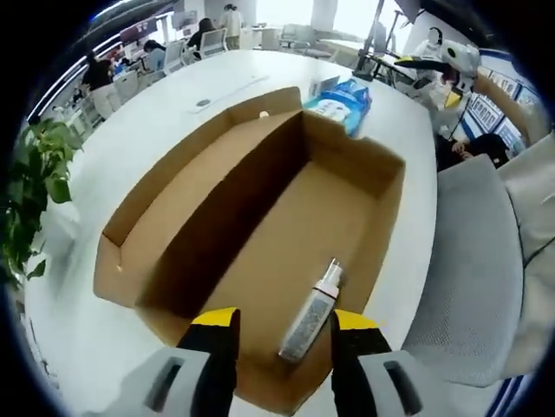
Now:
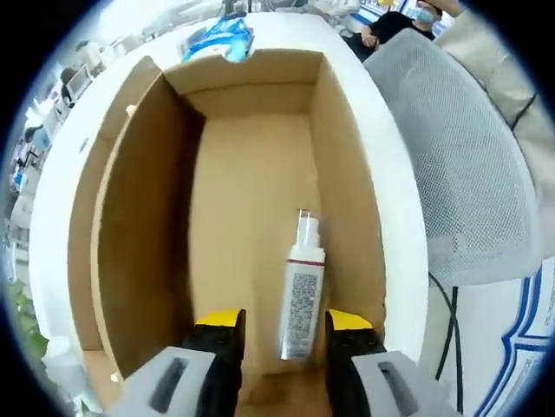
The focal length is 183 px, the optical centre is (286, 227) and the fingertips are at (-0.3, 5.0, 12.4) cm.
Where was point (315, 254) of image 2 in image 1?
[332, 290]
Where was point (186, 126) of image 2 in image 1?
[294, 155]
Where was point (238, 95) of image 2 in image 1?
[340, 159]
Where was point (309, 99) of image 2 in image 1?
[382, 190]
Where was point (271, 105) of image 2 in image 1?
[356, 179]
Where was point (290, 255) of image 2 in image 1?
[316, 285]
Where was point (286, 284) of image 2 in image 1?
[306, 302]
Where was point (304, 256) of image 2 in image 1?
[325, 289]
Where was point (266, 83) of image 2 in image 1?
[361, 163]
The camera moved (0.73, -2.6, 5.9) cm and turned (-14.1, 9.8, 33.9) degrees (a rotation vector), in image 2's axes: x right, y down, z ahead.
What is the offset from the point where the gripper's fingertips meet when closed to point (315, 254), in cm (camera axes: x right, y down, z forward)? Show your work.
In image 1: (332, 290)
Lens distortion: small
Without the rotation = (332, 290) rotated by (14.1, -9.8, -33.9) degrees = (313, 219)
Disparity in y = 219 - 254 = -35 px
Pixels from centre = 219 - 227 = -8 px
Depth = (focal length * move down - pixels from centre * move ahead) / disparity = (183 * (-2.6) - (-8) * 5.9) / (-35) = (-475.8 - (-47.2)) / (-35) = -428.6 / (-35) = 12.2 cm
Right of the camera = (x - centre x) * depth / focal length = (315 - 286) * 12.2 / 183 = 1.9 cm
Down from the camera = (y - centre y) * depth / focal length = (254 - 227) * 12.2 / 183 = 1.8 cm
Offset = (right, down, depth) - fingertips = (1.9, 1.8, 12.2) - (-0.3, 5.0, 12.4) = (2.2, -3.2, -0.2) cm
Would the fingertips close on that exact spot? no
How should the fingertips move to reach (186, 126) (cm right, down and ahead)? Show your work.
In image 1: (294, 155)
Lens distortion: too large to triangulate
Estimated depth: about 15.8 cm
Right of the camera: about -11.1 cm
Down from the camera: about -11.2 cm
Offset = (right, down, depth) - fingertips = (-11.1, -11.2, 15.8) - (-0.3, 5.0, 12.4) = (-10.8, -16.2, 3.4) cm
Would the fingertips close on that exact spot? no
